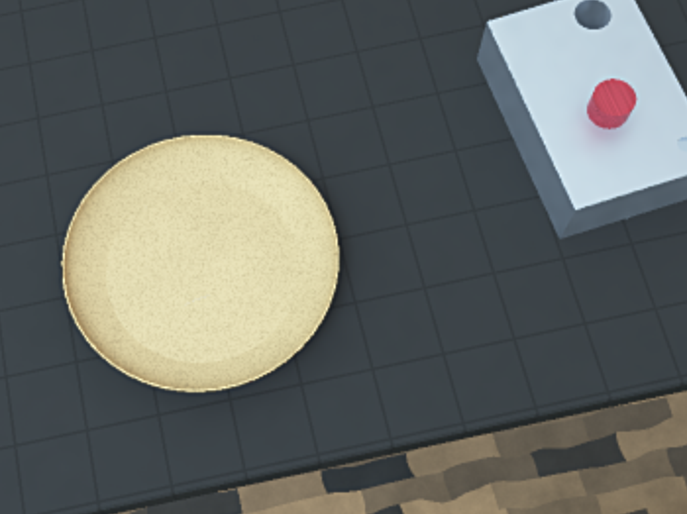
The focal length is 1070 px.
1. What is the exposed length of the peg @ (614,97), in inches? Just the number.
0.8
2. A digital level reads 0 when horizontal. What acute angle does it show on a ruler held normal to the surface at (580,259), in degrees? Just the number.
90
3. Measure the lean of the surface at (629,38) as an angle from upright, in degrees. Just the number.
90
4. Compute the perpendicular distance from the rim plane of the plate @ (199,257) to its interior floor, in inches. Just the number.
1.1
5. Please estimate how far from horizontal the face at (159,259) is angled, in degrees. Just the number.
0
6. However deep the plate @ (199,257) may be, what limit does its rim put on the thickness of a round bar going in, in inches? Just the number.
8.8
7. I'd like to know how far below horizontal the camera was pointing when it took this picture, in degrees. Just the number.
67
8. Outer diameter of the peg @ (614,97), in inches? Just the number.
1.3
